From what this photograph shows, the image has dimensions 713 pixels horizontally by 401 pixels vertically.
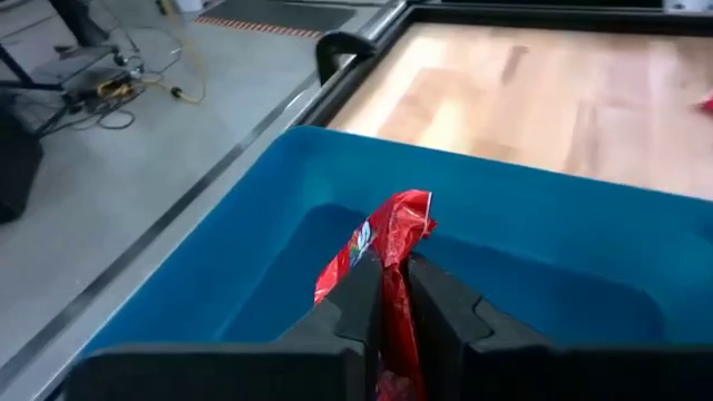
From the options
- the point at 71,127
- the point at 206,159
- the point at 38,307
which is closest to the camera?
the point at 38,307

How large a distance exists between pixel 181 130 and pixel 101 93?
97.9cm

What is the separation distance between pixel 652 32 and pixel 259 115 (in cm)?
187.2

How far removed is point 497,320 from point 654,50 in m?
0.45

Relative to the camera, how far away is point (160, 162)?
1.84 m

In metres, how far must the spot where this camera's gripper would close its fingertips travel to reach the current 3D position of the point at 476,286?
0.13

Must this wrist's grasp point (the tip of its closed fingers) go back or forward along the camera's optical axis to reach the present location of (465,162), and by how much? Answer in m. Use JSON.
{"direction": "forward", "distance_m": 0.096}

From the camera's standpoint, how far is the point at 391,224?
0.11m

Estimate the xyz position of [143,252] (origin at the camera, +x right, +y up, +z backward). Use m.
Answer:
(-0.867, -0.193, -1.436)

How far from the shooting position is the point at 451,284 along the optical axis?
0.08 meters

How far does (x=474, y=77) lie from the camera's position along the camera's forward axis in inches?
15.12

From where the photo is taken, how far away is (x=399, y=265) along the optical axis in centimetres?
10.3

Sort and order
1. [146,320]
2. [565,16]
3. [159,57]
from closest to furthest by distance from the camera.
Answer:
[146,320]
[565,16]
[159,57]

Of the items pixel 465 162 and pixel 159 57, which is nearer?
pixel 465 162

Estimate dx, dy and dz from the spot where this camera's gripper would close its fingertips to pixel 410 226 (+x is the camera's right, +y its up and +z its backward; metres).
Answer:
(0.005, 0.012, -0.001)

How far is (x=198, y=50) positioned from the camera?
275.8cm

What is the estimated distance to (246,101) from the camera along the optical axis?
213.9 cm

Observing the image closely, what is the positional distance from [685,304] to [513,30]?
0.37 metres

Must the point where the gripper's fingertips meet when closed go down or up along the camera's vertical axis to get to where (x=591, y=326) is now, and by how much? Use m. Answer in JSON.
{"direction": "down", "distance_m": 0.049}

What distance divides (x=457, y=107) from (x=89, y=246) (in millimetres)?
1694

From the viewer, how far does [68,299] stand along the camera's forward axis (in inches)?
51.95

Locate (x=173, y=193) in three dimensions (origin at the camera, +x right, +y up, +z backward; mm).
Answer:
(-862, 50, -1662)

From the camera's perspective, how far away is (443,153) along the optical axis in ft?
0.68

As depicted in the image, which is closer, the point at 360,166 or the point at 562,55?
the point at 360,166

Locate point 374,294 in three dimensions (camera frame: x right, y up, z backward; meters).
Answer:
(0.003, -0.020, -0.078)

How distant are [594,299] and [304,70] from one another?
2.33 m

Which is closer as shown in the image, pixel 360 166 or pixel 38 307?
pixel 360 166
